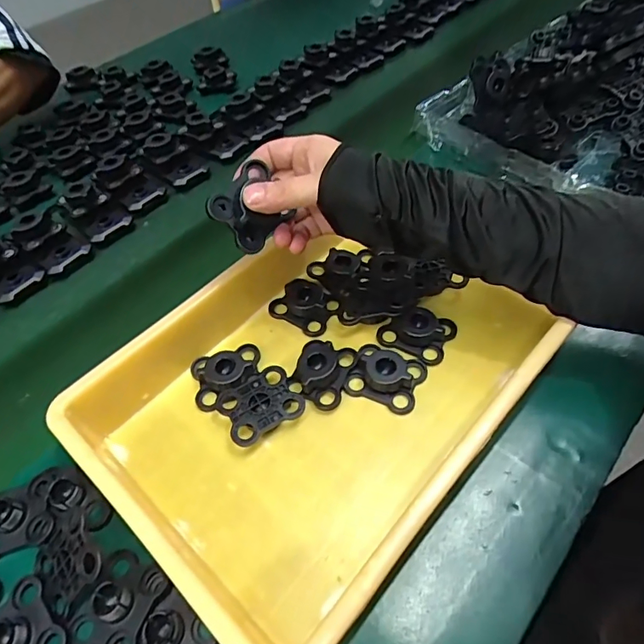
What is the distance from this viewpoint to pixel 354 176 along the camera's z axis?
326mm

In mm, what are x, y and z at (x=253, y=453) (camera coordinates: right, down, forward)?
(-54, 102, 375)

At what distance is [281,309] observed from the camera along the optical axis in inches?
17.86

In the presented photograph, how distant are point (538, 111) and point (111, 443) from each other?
0.566 m

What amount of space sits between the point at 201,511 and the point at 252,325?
16.5 cm

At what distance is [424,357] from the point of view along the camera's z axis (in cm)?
41.4

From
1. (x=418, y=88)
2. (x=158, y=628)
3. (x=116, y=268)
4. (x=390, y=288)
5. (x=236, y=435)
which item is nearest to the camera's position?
(x=158, y=628)

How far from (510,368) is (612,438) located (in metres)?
0.086

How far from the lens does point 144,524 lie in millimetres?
291

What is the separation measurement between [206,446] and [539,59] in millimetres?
604

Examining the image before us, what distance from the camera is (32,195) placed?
0.602 metres

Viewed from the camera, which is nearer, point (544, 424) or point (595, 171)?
point (544, 424)

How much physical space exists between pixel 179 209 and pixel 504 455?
0.455 metres

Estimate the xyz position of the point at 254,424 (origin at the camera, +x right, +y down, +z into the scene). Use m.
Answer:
(-0.052, 0.078, 0.371)

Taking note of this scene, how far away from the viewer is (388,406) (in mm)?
388

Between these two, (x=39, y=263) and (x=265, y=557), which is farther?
(x=39, y=263)

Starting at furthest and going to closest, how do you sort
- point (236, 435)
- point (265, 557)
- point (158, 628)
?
point (236, 435) → point (265, 557) → point (158, 628)

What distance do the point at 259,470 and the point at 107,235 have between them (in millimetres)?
343

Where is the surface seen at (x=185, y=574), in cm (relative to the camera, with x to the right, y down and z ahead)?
(-7.7, 14.3, 27.4)

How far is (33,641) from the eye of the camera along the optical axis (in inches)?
11.83

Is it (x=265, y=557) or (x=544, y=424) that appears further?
(x=544, y=424)

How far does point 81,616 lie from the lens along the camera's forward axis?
0.312m

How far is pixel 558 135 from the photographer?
0.562 metres
